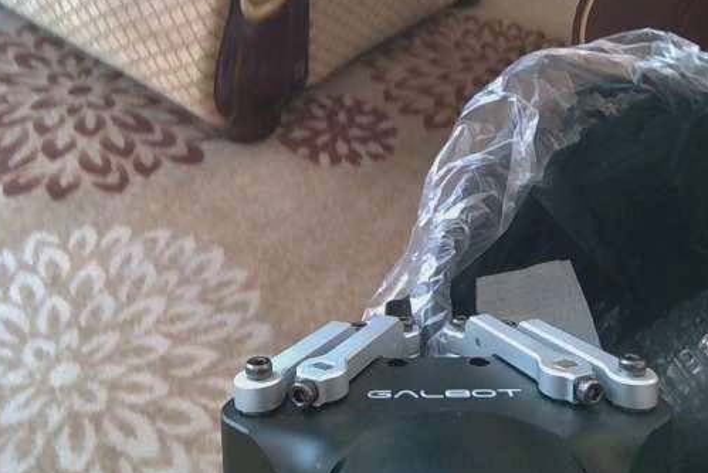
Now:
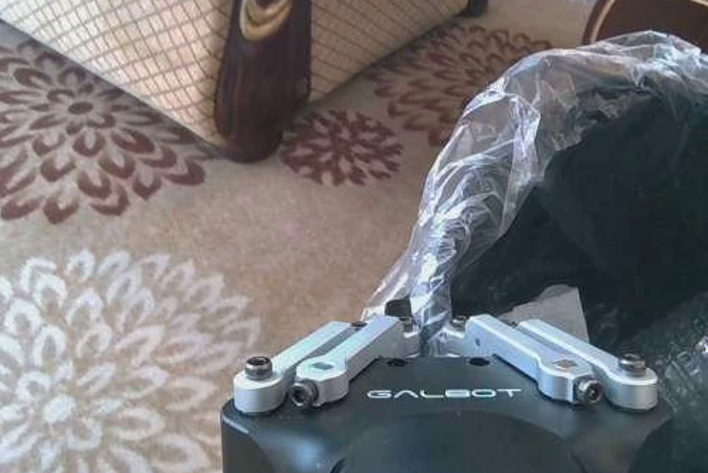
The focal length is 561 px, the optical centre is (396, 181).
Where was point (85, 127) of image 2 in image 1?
[85, 108]
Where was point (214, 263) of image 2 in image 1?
[215, 238]
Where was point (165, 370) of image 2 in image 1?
[167, 338]
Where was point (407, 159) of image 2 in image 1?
[403, 142]
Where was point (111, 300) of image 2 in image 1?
[113, 272]
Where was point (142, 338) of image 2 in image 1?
[145, 308]
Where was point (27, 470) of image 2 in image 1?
[35, 431]
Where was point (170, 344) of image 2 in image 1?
[173, 314]
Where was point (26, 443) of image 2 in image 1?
[33, 405]
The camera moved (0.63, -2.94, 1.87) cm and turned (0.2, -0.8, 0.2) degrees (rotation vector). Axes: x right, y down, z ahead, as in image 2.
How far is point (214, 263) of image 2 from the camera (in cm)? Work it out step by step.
Match in image 1: (215, 238)
Lens distortion: small
With the camera's turn undone = (215, 238) rotated by (-0.2, 0.8, -0.2) degrees = (224, 240)
Shift in y = 240 - 263 = -23 px
Pixels from centre = 240 - 181 = 59 px
Depth = (focal length * move down - pixels from centre * move ahead) / shift = (561 * (-2.94) - 59 * 1.87) / (-23) = (-1649.34 - 110.33) / (-23) = -1759.67 / (-23) = 76.5 cm
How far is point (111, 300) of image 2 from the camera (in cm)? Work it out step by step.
Match in image 1: (113, 272)
Lens distortion: small
With the camera's turn undone = (113, 272) rotated by (-0.2, 0.8, -0.2) degrees = (123, 274)
Shift in y = 274 - 300 = -26 px
Pixels from centre = 274 - 181 = 93 px
Depth = (focal length * move down - pixels from centre * move ahead) / shift = (561 * (-2.94) - 93 * 1.87) / (-26) = (-1649.34 - 173.91) / (-26) = -1823.25 / (-26) = 70.1 cm
